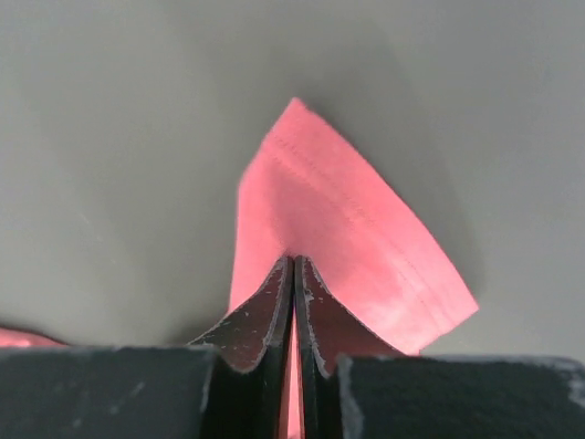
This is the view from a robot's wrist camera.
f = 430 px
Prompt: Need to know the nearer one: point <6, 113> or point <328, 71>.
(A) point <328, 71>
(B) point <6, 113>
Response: A

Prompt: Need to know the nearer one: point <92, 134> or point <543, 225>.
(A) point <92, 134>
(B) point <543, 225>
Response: B

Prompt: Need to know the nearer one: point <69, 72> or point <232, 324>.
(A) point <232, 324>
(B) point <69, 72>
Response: A

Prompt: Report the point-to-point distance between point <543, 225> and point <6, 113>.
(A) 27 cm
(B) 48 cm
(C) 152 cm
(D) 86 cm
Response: A

